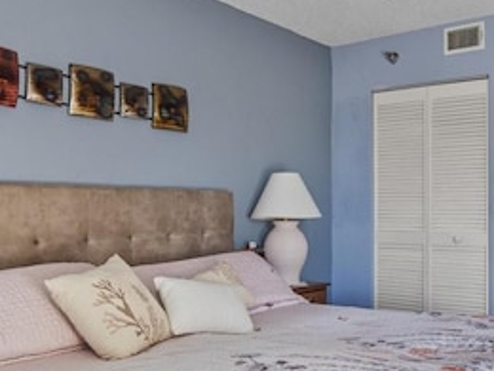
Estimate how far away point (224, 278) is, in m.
2.691
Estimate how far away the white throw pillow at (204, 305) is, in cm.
228.5
